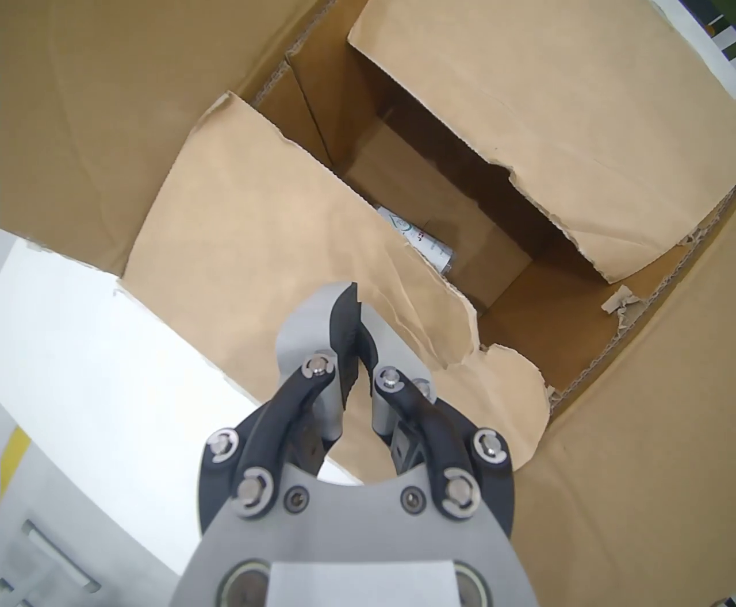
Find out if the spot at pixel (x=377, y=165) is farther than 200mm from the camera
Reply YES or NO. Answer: YES.
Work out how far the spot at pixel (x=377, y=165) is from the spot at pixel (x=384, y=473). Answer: I get 275mm.
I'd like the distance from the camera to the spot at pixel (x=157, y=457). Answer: The spot at pixel (x=157, y=457) sits about 351mm away.
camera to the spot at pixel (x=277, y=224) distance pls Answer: The spot at pixel (x=277, y=224) sits about 139mm away.
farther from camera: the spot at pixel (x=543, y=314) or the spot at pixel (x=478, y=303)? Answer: The spot at pixel (x=478, y=303) is deeper.
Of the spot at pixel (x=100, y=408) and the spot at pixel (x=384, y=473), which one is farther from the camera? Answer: It's the spot at pixel (x=100, y=408).
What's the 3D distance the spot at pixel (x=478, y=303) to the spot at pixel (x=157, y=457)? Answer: Roughly 451mm.
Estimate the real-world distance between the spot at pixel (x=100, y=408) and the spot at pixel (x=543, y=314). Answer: My estimate is 528mm.
